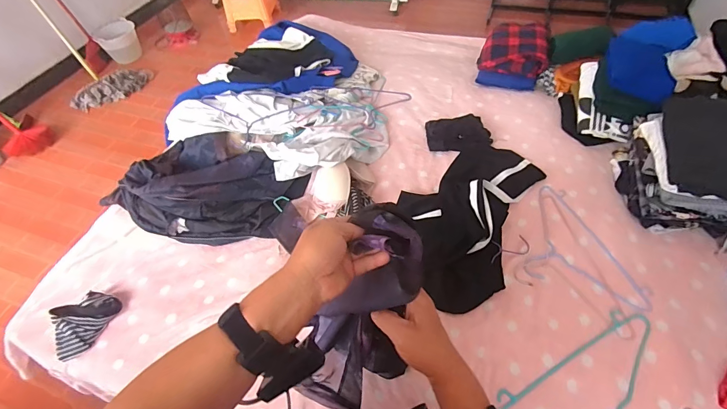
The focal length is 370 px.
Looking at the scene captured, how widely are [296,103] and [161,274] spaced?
648mm

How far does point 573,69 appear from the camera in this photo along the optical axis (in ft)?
4.199

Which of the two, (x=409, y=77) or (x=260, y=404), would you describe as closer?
(x=260, y=404)

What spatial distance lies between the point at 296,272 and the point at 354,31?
1.686 m

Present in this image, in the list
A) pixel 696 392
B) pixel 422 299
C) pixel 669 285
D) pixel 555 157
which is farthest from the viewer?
pixel 555 157

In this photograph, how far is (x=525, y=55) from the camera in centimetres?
129.9

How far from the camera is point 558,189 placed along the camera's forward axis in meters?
1.042

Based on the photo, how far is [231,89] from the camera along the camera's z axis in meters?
1.214

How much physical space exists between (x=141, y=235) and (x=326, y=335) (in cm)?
83.6

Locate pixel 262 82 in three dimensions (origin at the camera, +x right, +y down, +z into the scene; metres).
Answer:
(-0.353, -0.430, 1.282)

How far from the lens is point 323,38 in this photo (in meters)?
1.583

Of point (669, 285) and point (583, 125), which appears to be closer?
point (669, 285)

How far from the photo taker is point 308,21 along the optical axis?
1868 mm

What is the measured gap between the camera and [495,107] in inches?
51.47

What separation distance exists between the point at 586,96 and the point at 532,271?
0.622 meters

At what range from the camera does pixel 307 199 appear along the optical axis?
3.551ft

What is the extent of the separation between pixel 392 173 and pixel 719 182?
82.6 cm

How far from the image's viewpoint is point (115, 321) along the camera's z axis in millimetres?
911

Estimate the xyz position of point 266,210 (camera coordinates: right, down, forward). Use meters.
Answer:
(-0.280, 0.016, 1.053)

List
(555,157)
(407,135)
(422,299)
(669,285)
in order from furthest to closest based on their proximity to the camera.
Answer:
(407,135)
(555,157)
(669,285)
(422,299)

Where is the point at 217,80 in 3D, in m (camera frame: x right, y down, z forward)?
(-0.520, -0.442, 1.300)

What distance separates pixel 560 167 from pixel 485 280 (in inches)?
17.97

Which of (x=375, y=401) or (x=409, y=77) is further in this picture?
(x=409, y=77)
